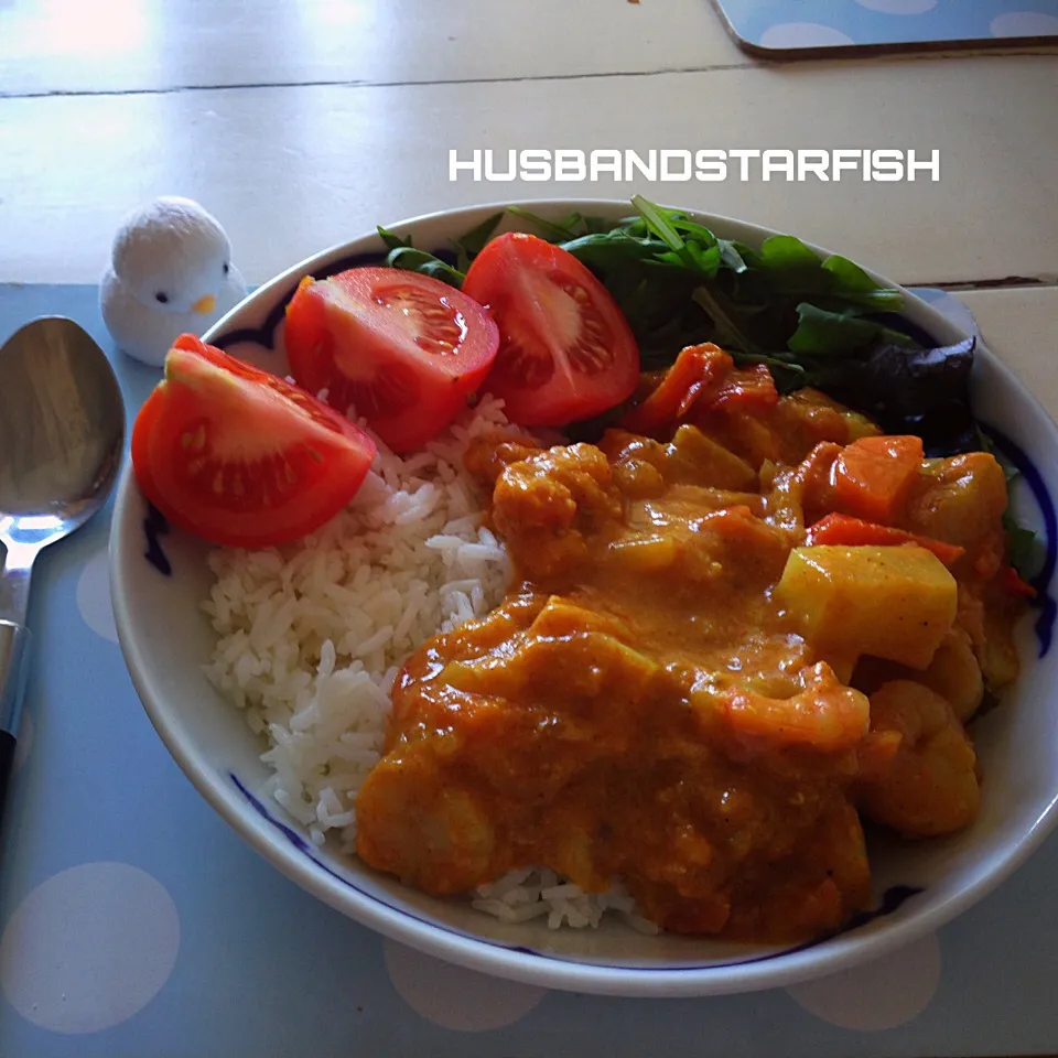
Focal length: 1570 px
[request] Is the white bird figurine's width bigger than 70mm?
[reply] no
